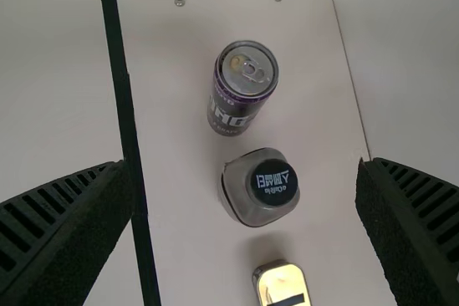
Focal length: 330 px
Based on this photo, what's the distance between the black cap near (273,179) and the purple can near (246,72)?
The distance is about 0.097m.

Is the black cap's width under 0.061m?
Yes

